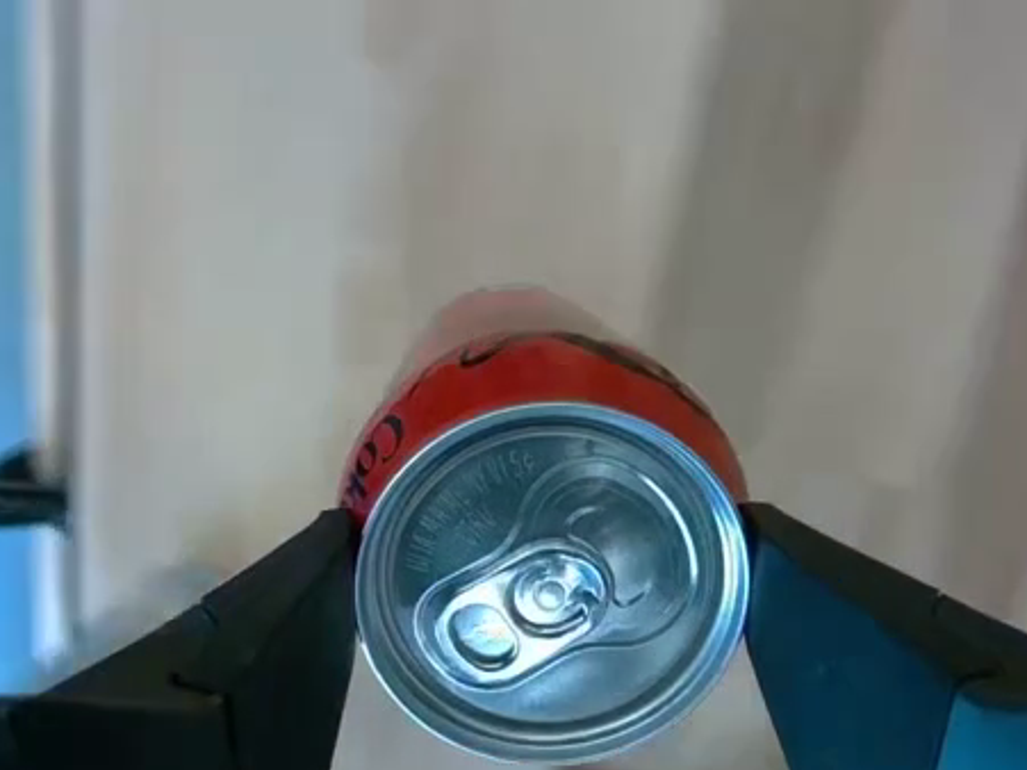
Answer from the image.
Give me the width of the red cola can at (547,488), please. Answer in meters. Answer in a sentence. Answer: To fit around the red cola can at (547,488), the fingers should spread 0.059m.
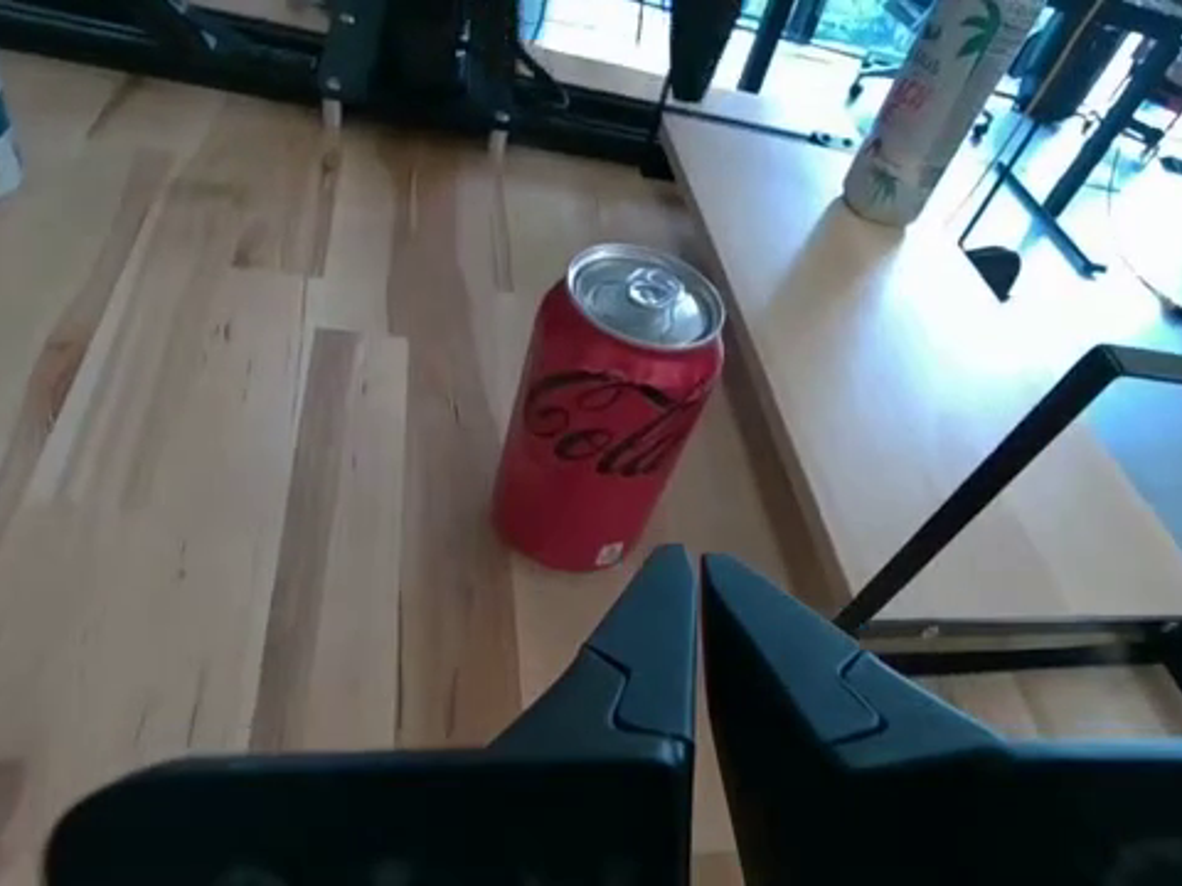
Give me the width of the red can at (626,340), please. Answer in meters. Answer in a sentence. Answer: To fit around the red can at (626,340), the fingers should spread 0.059m.
